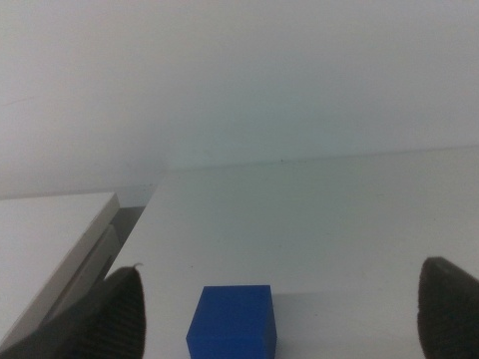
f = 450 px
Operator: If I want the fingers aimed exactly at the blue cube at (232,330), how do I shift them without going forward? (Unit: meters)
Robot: 0.026 metres to the left; 0.125 metres down
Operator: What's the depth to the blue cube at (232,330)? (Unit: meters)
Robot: about 0.295 metres
